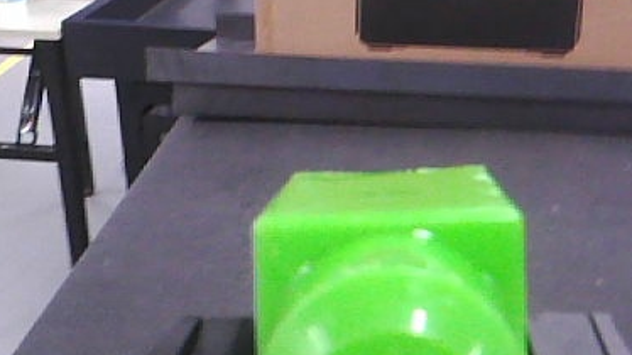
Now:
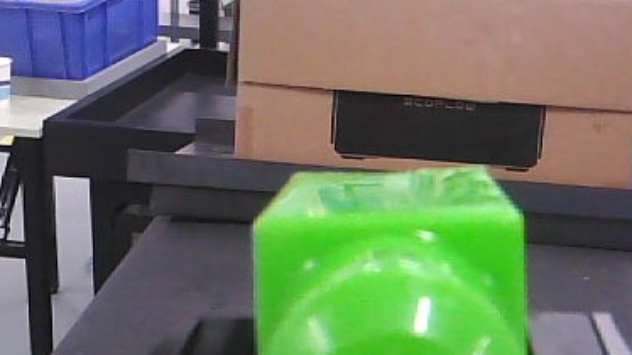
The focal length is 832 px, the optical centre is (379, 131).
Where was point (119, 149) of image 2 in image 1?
[140, 48]
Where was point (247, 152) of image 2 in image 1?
[269, 47]
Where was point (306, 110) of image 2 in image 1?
[329, 0]
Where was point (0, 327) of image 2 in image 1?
[41, 228]
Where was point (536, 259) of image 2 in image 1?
[575, 148]
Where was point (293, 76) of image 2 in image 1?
out of view
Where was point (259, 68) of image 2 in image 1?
out of view
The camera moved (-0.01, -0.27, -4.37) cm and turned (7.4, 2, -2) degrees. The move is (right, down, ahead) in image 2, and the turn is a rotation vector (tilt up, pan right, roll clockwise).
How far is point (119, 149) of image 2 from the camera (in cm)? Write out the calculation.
Same point in image 1: (140, 48)
Lens distortion: small
Without the rotation = (140, 48) rotated by (-7.4, -2, 2) degrees = (111, 147)
Parallax in x = 111 - 119 = -8 px, too small to triangulate
Estimated depth ≈ 134.1 cm
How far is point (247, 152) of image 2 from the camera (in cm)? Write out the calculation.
Same point in image 1: (269, 47)
Lens distortion: small
Without the rotation = (269, 47) rotated by (-7.4, -2, 2) degrees = (241, 150)
Parallax in x = 241 - 247 = -6 px, too small to triangulate
Estimated depth ≈ 95.3 cm
